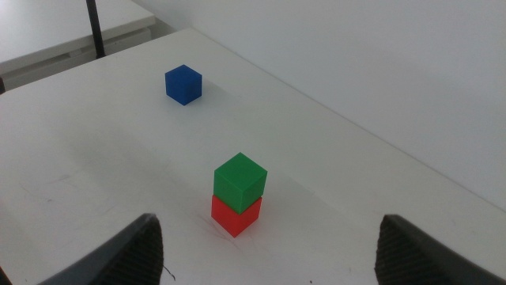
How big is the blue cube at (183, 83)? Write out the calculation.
Real span ≈ 7.7 cm
Edge pixels: (183, 65), (183, 104)
Span in the image = 104 − 65 = 39 px
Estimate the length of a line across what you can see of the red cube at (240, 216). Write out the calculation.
Real span ≈ 6.9 cm
Edge pixels: (211, 216), (257, 217)
Span in the image = √((257 − 211)² + (217 − 216)²) = 46 px
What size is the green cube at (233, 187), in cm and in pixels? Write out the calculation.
Real span ≈ 6.7 cm
Edge pixels: (223, 201), (254, 162)
Span in the image = √((254 − 223)² + (201 − 162)²) = 50 px
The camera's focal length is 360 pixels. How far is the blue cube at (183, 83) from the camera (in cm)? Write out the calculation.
Depth = focal length × real span / span in the image = 360 × 7.7 / 39 = 71.1 cm
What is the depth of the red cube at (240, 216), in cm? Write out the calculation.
Depth = focal length × real span / span in the image = 360 × 6.9 / 46 = 54.0 cm
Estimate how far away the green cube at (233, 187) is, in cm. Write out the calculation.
Depth = focal length × real span / span in the image = 360 × 6.7 / 50 = 48.2 cm
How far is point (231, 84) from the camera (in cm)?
77.6
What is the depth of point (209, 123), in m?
0.679
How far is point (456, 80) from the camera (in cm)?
56.4
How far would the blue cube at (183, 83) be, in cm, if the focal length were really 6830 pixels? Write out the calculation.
Depth = focal length × real span / span in the image = 6830 × 7.7 / 39 = 1348.5 cm
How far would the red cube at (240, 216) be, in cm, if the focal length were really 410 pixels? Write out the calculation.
Depth = focal length × real span / span in the image = 410 × 6.9 / 46 = 61.5 cm
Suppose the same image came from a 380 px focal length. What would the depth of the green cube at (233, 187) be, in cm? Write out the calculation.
Depth = focal length × real span / span in the image = 380 × 6.7 / 50 = 50.9 cm
